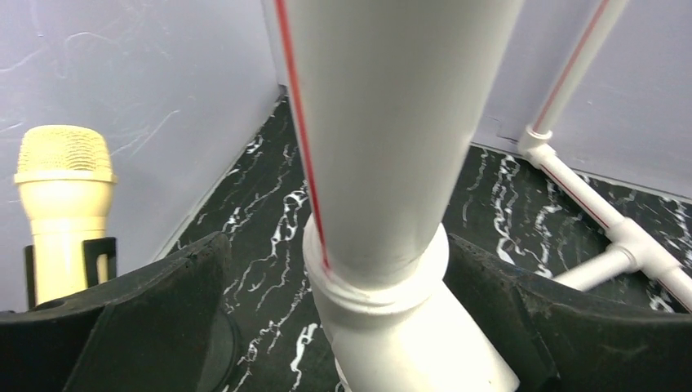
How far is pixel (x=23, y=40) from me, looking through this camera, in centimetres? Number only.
26.0
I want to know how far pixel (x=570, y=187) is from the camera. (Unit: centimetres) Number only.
45.8
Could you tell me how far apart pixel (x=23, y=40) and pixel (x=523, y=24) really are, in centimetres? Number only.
48.3
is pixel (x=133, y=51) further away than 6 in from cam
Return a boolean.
true
